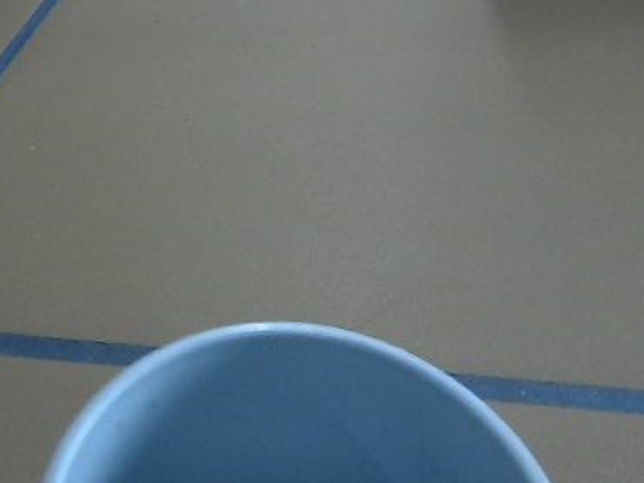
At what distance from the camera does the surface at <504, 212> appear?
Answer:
Estimated at 0.355m.
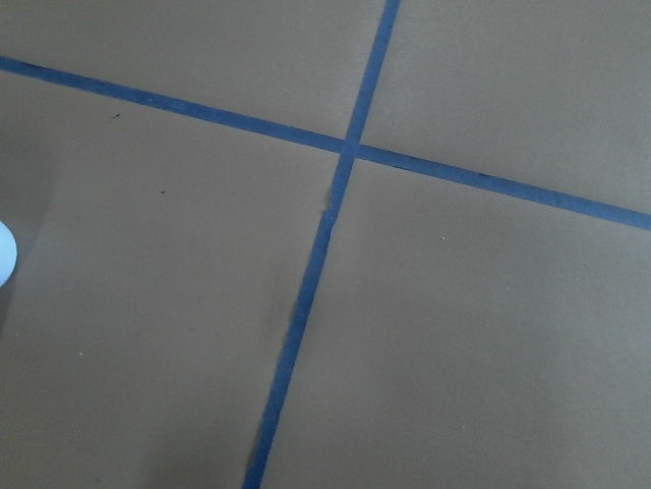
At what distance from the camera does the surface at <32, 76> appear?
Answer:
Estimated at 0.328m.
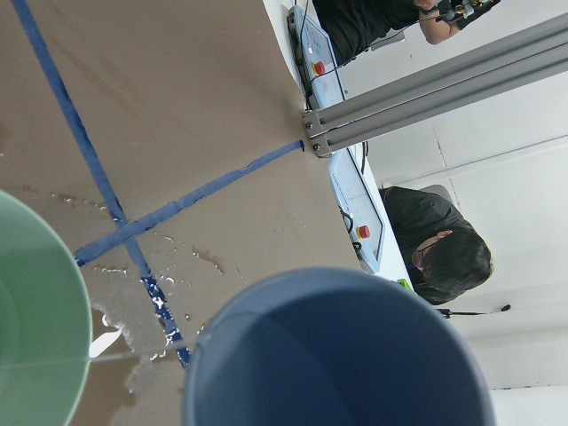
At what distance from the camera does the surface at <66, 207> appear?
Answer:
Estimated at 0.236m.
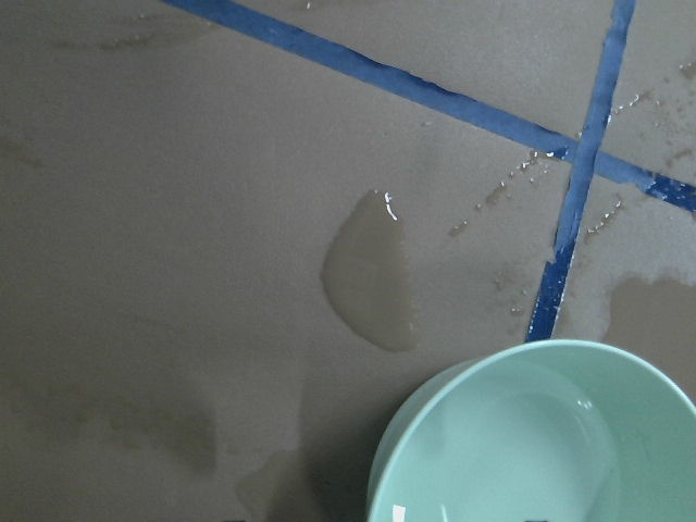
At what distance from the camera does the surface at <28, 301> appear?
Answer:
Estimated at 0.165m.
